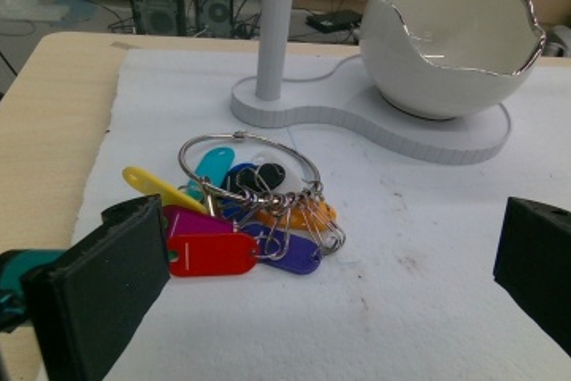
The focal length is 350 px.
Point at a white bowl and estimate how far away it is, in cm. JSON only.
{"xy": [451, 51], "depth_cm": 31.8}
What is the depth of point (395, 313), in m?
0.17
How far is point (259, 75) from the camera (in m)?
0.27
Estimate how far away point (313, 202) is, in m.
0.20
